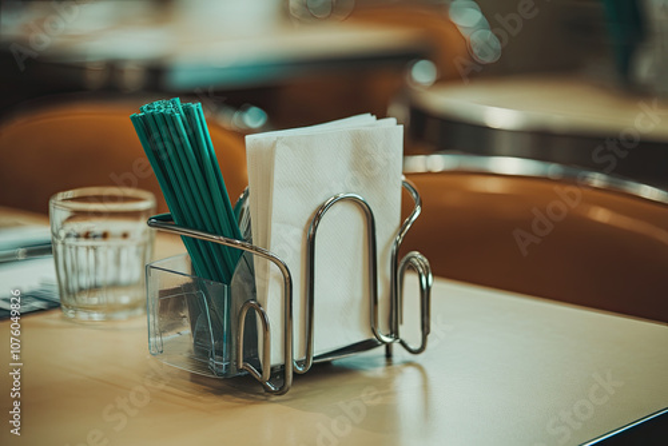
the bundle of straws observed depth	1024 mm
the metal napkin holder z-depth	1001 mm
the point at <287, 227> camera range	1019 mm
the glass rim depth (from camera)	1246 mm
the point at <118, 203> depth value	1265 mm
